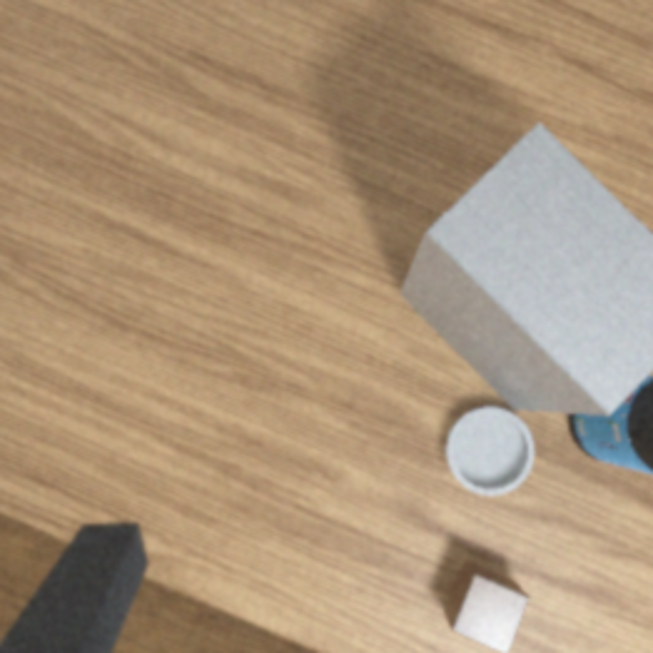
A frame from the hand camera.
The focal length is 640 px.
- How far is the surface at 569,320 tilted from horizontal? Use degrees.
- About 0 degrees
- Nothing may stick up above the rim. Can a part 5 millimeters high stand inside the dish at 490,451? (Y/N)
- Y
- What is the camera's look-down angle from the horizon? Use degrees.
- About 83 degrees
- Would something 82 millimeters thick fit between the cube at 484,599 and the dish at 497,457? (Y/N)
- N
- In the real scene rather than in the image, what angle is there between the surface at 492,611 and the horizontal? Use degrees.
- About 0 degrees
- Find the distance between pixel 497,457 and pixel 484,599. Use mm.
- About 87 millimeters
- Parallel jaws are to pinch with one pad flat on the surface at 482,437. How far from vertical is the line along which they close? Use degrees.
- About 0 degrees
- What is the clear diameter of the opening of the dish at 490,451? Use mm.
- About 48 millimeters
